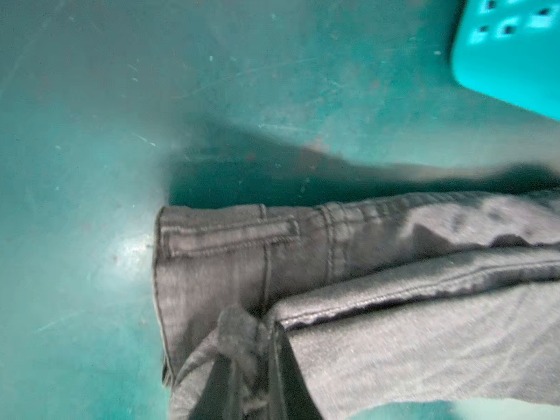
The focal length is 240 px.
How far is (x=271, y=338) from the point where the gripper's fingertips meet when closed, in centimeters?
1.9

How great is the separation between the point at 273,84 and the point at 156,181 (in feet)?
0.249

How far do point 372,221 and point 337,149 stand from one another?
42 mm

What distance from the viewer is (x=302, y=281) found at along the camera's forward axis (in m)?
0.122

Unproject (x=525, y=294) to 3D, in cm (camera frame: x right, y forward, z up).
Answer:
(15.6, 16.6, -5.1)

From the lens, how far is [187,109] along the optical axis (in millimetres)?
109

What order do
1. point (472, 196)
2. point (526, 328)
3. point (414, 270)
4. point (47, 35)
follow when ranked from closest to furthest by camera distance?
point (47, 35) → point (414, 270) → point (472, 196) → point (526, 328)

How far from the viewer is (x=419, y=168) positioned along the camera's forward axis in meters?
0.156

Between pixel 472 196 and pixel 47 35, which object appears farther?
pixel 472 196

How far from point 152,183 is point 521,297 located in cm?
23.6

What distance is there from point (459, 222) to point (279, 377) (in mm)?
142

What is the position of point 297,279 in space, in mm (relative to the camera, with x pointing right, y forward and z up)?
(8, 121, -33)

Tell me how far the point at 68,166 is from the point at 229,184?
79mm

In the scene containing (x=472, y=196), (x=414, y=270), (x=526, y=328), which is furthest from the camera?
(x=526, y=328)

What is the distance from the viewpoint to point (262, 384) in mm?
67

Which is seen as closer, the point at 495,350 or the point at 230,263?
the point at 230,263

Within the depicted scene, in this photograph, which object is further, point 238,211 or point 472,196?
point 472,196

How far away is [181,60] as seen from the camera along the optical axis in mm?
101

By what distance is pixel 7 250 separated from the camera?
0.370 feet

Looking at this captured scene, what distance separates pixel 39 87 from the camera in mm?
91

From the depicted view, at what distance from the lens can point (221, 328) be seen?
0.083 meters

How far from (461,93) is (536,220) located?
3.68 inches

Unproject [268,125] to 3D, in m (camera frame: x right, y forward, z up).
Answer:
(-0.007, 0.122, 0.041)

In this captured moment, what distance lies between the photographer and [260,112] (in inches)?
4.67

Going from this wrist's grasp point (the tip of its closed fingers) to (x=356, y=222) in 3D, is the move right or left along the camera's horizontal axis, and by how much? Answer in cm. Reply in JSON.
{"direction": "right", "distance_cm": 5.0}

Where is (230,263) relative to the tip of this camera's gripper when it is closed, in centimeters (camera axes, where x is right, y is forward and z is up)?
(-1.5, 1.3, 2.6)

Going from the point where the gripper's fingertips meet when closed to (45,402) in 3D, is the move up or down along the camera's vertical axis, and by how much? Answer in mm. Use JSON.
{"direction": "down", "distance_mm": 85}
